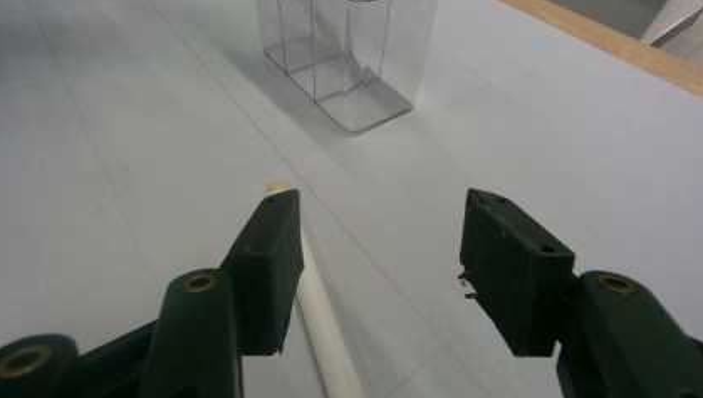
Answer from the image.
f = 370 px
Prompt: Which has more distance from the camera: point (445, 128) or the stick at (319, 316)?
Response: point (445, 128)

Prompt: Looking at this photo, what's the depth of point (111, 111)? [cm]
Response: about 25 centimetres

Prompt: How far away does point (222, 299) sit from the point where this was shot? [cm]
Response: about 6 centimetres

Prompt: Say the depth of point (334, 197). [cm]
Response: about 21 centimetres

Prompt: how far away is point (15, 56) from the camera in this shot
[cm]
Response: about 28 centimetres

